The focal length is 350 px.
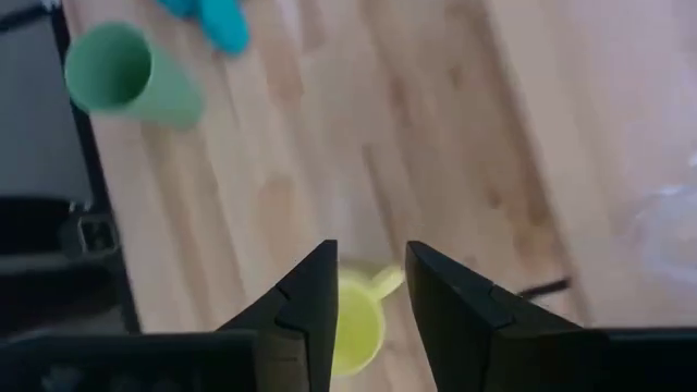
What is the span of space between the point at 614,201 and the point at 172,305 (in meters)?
0.458

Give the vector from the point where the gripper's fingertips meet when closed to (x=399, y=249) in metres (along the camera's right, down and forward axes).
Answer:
(0.048, 0.043, 0.294)

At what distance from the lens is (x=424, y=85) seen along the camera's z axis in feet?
1.337

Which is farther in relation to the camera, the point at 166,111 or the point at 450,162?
the point at 450,162

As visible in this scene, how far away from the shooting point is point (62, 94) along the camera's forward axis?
0.454 meters

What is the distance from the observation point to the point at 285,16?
427 mm

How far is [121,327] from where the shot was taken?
428 millimetres

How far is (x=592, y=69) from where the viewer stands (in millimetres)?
250

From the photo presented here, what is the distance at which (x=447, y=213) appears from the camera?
15.73 inches

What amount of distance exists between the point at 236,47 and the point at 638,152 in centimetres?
40.8

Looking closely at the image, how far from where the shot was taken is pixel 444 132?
1.323 ft

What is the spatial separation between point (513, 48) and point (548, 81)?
0.113 feet

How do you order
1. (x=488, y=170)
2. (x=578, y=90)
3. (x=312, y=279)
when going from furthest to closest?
(x=488, y=170)
(x=578, y=90)
(x=312, y=279)

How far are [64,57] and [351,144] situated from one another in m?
0.393

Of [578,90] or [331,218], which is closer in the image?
[578,90]

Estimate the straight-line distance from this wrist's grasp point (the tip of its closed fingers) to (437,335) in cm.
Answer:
3.1

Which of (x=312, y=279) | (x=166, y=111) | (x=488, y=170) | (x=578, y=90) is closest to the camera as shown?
(x=312, y=279)

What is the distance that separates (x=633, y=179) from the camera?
0.246m

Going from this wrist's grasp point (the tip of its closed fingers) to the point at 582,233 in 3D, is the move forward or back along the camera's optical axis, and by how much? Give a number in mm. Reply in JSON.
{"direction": "forward", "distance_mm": 139}

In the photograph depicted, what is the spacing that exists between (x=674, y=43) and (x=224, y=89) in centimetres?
42.3

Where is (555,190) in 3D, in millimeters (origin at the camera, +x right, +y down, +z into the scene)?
(149, -4, 251)

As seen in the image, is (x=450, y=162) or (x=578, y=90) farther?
(x=450, y=162)

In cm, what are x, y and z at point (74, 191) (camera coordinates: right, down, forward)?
(-34.8, -0.7, 44.6)

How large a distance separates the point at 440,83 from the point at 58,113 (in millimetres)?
485

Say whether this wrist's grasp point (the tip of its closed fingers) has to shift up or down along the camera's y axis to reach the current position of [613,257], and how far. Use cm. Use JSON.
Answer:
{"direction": "down", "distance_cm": 2.5}

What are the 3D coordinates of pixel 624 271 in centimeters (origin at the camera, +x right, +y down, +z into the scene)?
(19.4, 5.3, 24.5)

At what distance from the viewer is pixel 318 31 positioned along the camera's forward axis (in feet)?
1.386
